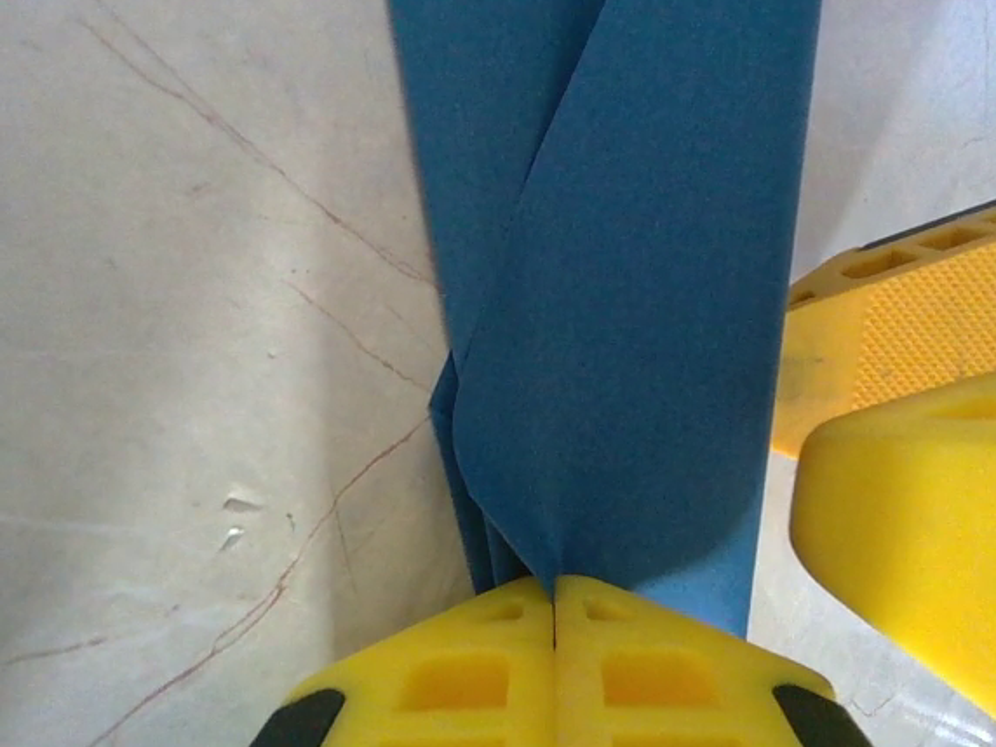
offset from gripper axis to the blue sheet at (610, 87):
7 millimeters to the right and 65 millimeters up
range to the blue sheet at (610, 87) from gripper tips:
70 millimeters
